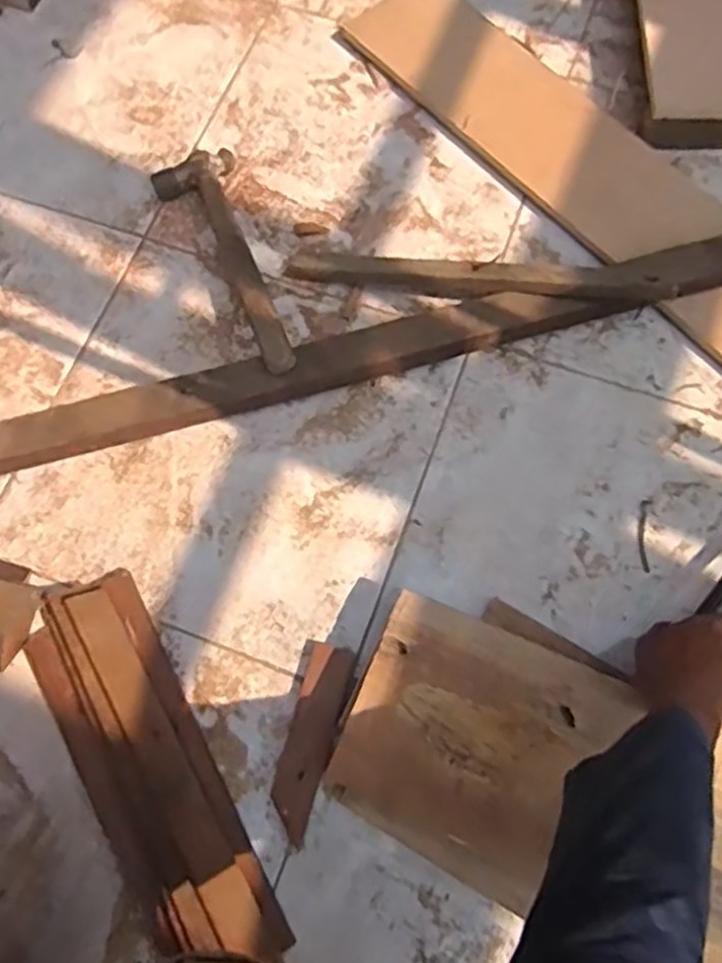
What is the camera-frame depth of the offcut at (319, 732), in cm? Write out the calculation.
Edges: (346, 647), (290, 844)
Real size across the view ≈ 18.4 cm
Apparent size = sqrt((346 - 290)^2 + (844 - 647)^2) = 205 px
Focal length ≈ 750 px
Distance from the camera = focal length * real size / apparent size = 750 * 18.4 / 205 = 67.3 cm
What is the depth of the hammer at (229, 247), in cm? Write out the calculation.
Edges: (186, 158), (295, 363)
Real size across the view ≈ 25.3 cm
Apparent size = sqrt((295 - 186)^2 + (363 - 158)^2) = 232 px
Distance from the camera = focal length * real size / apparent size = 750 * 25.3 / 232 = 81.8 cm
